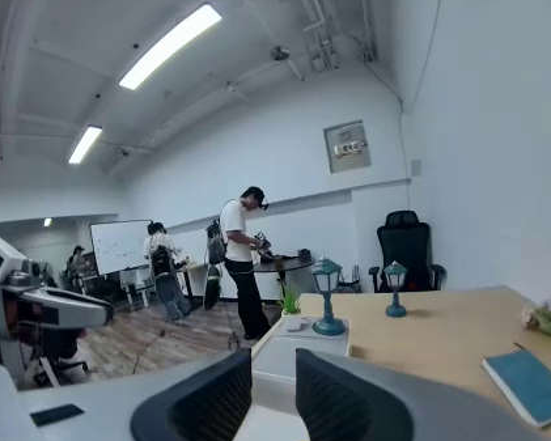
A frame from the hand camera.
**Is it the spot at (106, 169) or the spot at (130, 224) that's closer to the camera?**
spot at (130, 224)

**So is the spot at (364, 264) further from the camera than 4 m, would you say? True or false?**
False

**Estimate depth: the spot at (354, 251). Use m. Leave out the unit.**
2.22

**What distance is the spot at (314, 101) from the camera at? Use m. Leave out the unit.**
2.32

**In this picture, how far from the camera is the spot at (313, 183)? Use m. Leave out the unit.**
2.35

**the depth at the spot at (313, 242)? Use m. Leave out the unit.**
2.44

